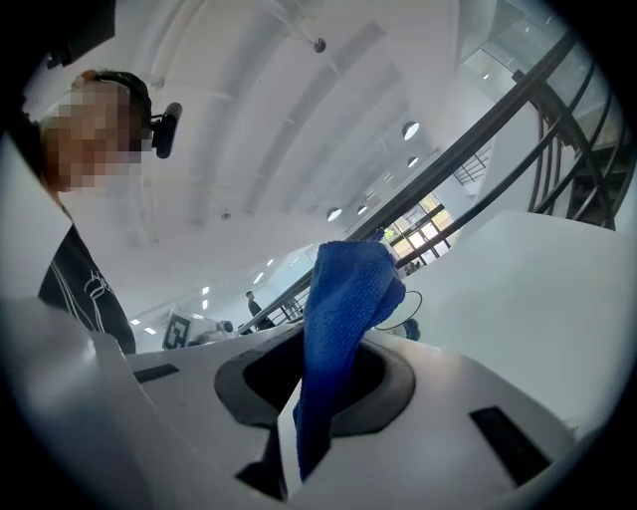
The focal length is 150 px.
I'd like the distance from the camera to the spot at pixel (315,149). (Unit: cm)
Approximately 368.8 centimetres

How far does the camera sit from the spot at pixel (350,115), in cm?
Approximately 314.2 centimetres

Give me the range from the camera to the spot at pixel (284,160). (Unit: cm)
Approximately 348.4 centimetres

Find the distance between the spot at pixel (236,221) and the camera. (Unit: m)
Approximately 3.978 metres

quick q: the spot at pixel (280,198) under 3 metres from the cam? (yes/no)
No

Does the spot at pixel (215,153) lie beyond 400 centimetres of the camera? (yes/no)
No

